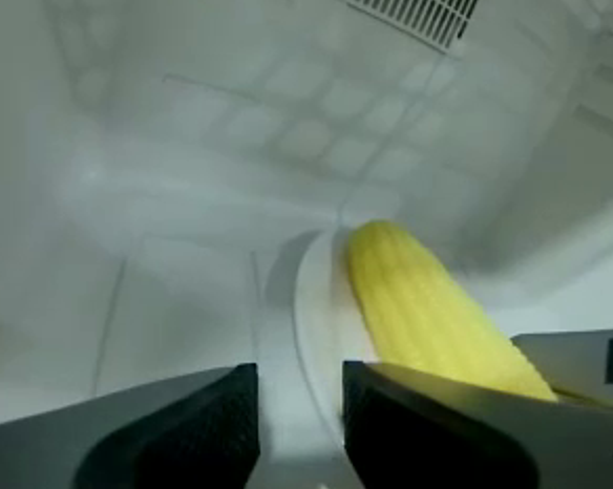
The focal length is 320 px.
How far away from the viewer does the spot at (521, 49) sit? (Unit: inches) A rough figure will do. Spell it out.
seven inches
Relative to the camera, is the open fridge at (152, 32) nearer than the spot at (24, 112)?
nope
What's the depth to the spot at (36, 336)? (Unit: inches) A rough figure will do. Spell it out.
four inches
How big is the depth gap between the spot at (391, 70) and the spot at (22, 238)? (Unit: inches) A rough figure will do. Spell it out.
three inches
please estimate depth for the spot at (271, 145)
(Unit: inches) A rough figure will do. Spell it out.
eight inches
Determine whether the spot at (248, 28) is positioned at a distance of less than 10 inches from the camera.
yep
